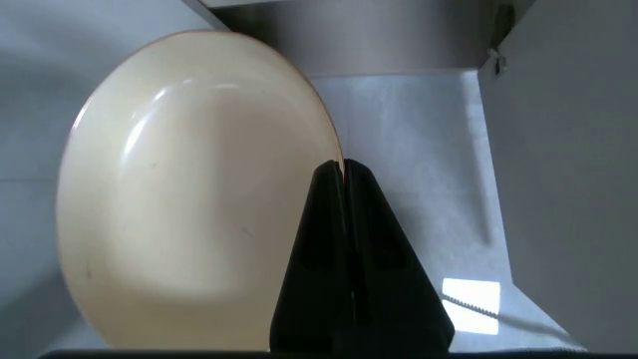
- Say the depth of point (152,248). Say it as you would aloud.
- one hundred seventy-six millimetres
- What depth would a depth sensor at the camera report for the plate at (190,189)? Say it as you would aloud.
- one hundred seventy-seven millimetres
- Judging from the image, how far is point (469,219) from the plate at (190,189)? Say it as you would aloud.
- six hundred eighty-two millimetres
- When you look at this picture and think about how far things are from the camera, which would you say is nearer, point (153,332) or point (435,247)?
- point (153,332)
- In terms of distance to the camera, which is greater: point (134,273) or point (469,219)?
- point (469,219)
